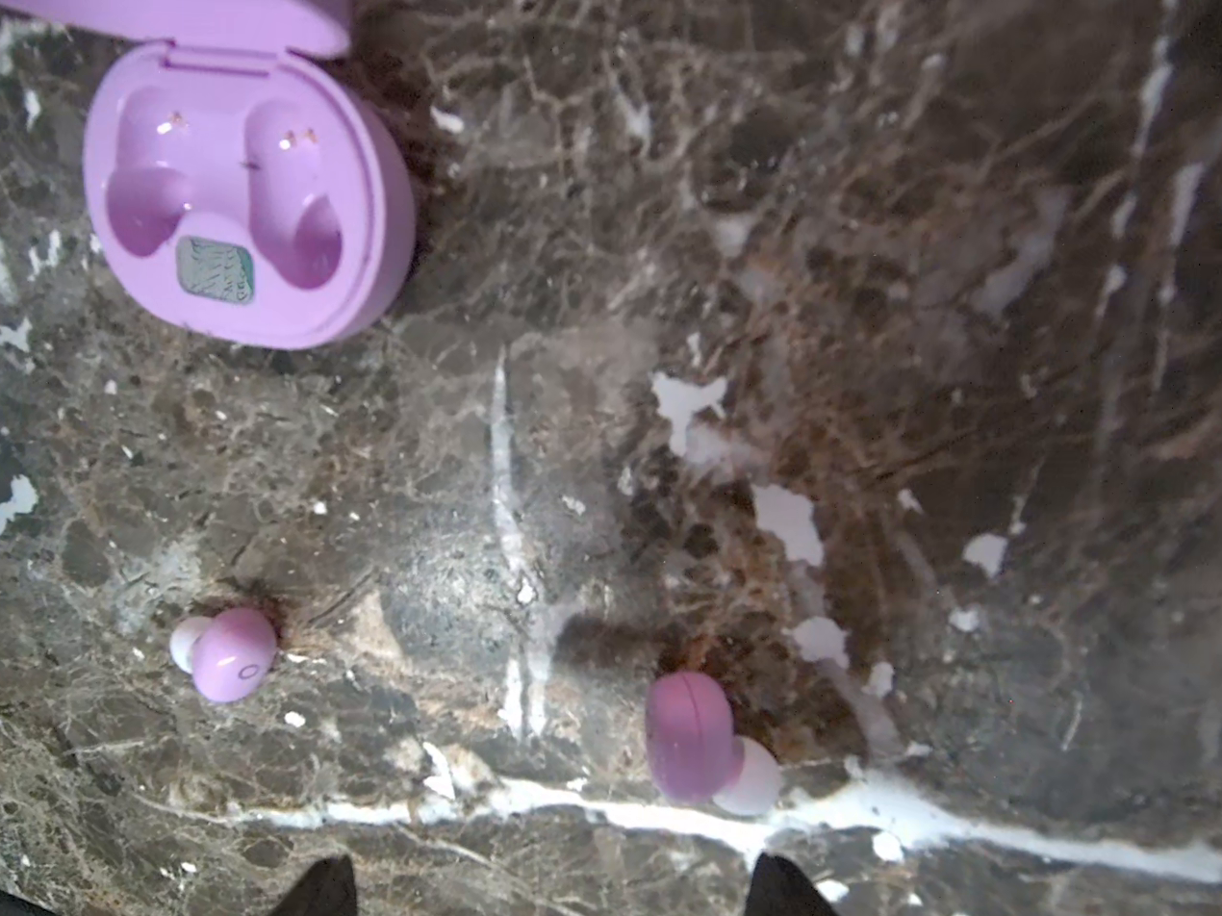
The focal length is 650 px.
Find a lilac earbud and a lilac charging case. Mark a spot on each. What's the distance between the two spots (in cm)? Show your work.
Lilac earbud: at (222, 648), depth ~ 13.9 cm
Lilac charging case: at (248, 191), depth ~ 10.2 cm
Offset across the image ~ 7.7 cm
Depth offset = 13.9 - 10.2 = 3.7 cm
Distance = sqrt(offset across the image**2 + depth offset**2) = sqrt(7.7**2 + 3.7**2) = 8.5 cm
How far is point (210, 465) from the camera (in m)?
0.143
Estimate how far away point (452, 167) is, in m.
0.108
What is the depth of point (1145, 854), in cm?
10.2
